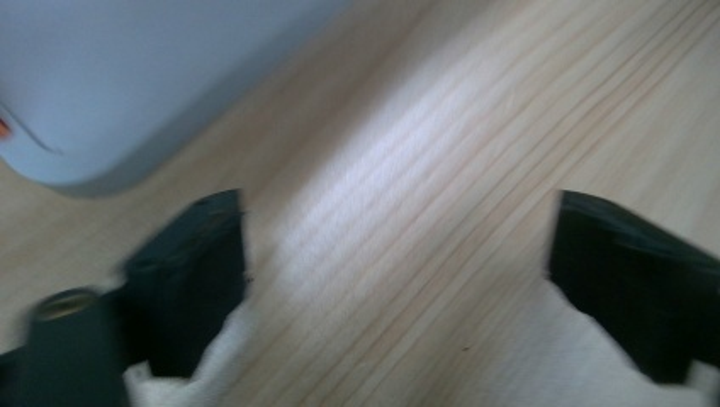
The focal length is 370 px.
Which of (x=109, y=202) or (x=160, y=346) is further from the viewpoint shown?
(x=109, y=202)

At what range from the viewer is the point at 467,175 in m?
0.12

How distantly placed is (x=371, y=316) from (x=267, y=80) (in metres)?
0.09

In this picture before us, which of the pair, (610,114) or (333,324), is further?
(610,114)

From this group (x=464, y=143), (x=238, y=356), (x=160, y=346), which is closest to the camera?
(x=160, y=346)

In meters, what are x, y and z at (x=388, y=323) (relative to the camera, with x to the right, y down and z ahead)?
(0.008, 0.033, 0.103)

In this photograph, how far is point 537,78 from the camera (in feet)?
0.42

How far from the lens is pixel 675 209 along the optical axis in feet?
0.38

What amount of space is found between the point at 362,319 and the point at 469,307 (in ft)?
0.10

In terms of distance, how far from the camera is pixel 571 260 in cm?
8.2

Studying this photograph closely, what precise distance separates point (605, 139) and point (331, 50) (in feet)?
0.32

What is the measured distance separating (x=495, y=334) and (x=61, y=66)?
156mm

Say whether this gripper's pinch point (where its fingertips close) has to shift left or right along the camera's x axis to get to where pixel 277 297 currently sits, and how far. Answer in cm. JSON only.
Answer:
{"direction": "left", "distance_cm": 3.3}

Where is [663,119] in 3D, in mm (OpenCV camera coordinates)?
(104, -29, 126)

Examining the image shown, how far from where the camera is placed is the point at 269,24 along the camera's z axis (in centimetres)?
12.1

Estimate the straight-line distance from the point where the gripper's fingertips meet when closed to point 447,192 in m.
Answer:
0.02

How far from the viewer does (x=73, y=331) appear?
5.4 cm

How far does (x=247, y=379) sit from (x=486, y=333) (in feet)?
0.22

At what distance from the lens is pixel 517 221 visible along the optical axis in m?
0.11

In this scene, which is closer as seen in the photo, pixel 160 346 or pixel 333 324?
pixel 160 346

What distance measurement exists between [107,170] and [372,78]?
87 mm

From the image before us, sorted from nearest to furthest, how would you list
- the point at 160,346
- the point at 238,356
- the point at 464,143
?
1. the point at 160,346
2. the point at 238,356
3. the point at 464,143

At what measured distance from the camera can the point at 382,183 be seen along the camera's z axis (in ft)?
0.38

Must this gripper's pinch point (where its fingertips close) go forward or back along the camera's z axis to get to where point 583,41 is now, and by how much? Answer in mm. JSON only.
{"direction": "forward", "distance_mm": 24}

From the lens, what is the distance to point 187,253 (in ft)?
0.21

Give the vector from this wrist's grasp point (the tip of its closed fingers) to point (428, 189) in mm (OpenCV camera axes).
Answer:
(12, -7, 4)

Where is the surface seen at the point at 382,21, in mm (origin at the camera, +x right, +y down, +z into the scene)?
(8, -67, 135)
